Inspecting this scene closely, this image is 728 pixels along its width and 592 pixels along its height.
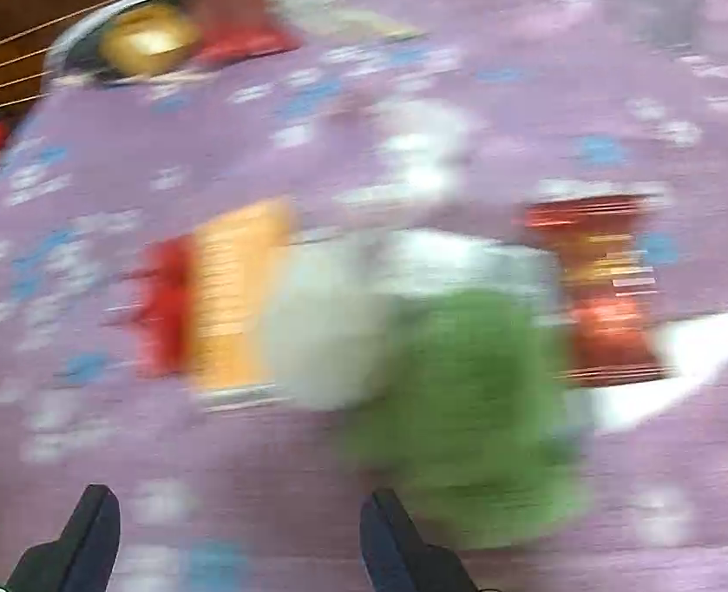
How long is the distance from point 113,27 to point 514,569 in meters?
0.489

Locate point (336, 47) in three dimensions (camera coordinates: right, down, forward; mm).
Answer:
(-14, -208, 413)

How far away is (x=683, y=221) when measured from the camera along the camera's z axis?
0.269m

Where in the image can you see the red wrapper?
(608, 289)

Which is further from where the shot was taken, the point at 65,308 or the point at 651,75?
the point at 651,75

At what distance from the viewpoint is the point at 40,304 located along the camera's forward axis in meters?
0.289

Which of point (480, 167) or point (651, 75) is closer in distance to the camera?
point (480, 167)

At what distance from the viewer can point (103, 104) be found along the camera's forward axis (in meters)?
0.422

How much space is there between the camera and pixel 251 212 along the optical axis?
0.271 metres

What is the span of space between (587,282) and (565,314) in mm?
15

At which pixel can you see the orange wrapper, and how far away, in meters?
[239,298], 0.238 meters

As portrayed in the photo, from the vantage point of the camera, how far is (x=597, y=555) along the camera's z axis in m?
0.176

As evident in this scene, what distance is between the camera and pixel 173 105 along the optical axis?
1.304ft

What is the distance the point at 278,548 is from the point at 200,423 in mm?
71

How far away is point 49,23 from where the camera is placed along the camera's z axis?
765 mm

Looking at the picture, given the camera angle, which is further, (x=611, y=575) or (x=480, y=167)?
(x=480, y=167)

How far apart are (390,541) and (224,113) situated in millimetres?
354

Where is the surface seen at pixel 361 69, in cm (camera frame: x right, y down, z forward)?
(0.5, -17.3, 38.4)

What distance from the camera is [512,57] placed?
37.4 cm
